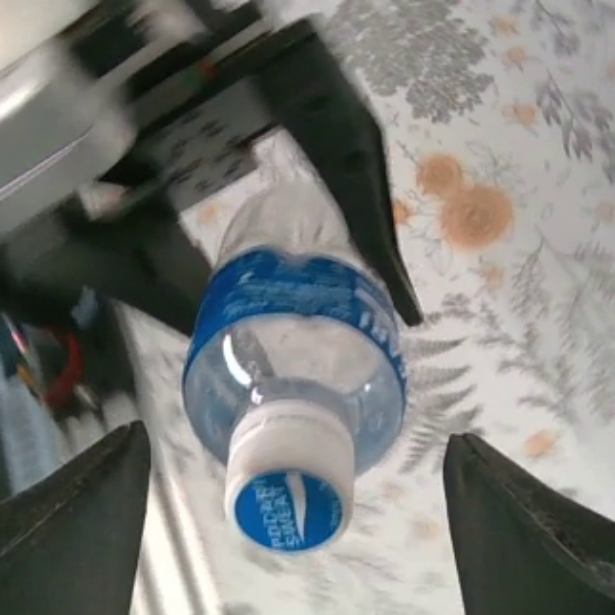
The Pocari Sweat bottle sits 4.3 cm from the gripper's fingertips.
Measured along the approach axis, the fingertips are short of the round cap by 0.6 cm.
